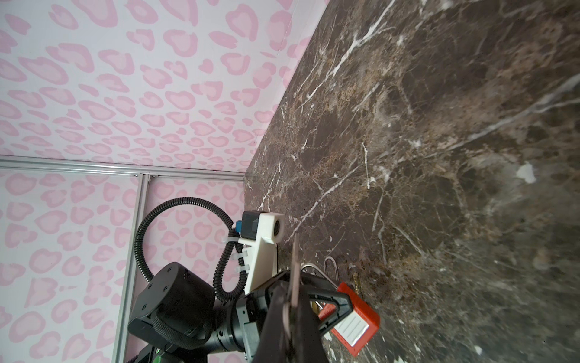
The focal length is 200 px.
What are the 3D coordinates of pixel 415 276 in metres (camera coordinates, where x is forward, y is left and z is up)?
(0.188, -0.118, -0.081)

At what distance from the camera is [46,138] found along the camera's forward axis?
630 mm

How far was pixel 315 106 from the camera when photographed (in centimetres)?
36.7

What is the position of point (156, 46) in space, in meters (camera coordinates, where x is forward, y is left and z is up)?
(0.420, 0.272, 0.264)

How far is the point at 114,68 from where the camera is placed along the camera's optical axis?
0.454 m

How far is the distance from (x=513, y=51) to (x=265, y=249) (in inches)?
10.08

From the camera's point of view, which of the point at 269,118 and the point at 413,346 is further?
the point at 269,118

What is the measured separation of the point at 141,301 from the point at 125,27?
453 millimetres

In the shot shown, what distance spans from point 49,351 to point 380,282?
94.4 cm

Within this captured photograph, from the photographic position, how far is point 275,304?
79 mm

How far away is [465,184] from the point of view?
15.6 centimetres

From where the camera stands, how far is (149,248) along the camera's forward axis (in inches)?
29.98

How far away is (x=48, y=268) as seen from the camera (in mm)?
642

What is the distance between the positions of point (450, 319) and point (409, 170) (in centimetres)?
11.9

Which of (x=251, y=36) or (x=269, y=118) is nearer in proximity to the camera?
(x=251, y=36)

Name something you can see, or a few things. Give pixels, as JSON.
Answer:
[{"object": "key", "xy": [294, 264]}]

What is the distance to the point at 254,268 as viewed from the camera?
227 millimetres

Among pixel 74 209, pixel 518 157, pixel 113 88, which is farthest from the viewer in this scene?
pixel 74 209
